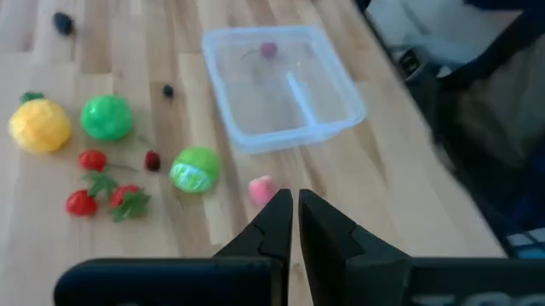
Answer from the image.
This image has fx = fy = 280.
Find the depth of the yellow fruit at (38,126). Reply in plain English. Looking through the camera, the yellow fruit at (38,126) is about 27 centimetres away.
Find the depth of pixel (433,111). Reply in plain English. Looking through the camera, pixel (433,111) is about 45 centimetres away.
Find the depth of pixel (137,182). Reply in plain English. Looking through the camera, pixel (137,182) is about 30 centimetres away.
